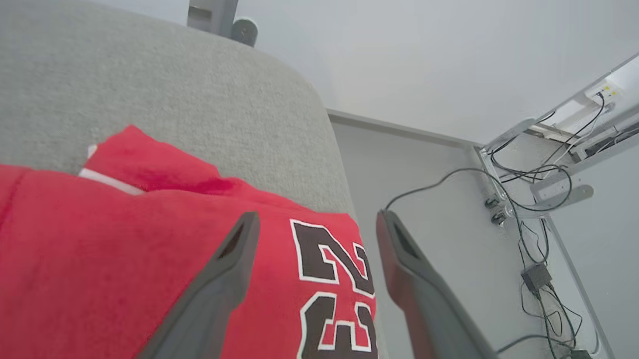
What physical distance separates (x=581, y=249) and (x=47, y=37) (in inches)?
47.89

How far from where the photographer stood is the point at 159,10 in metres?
0.423

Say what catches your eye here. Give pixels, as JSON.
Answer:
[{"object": "garment", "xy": [83, 252]}]

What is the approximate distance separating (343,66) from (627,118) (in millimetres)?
1236

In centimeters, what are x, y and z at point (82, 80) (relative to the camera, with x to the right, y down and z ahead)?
(-20.0, -8.4, 22.6)

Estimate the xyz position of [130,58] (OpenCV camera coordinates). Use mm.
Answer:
(-183, -117, 263)

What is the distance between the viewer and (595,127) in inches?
45.37

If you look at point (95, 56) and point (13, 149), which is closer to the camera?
point (13, 149)

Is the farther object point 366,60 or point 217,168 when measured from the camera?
point 366,60

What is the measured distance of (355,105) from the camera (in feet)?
2.493

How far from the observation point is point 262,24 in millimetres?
505

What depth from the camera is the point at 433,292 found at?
72 mm

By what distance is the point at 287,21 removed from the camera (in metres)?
0.512

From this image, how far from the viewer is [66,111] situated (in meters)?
0.206

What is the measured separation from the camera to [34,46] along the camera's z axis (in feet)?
0.718

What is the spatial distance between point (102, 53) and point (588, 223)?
1155 mm

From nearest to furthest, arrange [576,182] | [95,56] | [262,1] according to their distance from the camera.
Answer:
[95,56], [262,1], [576,182]

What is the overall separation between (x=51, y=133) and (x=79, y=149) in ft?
0.072
